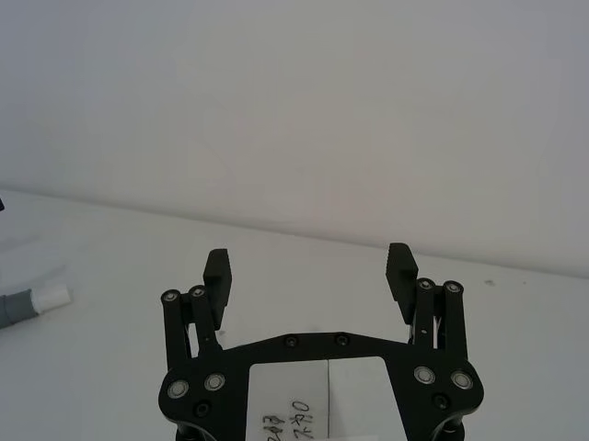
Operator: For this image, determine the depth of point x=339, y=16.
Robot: About 34.7 centimeters
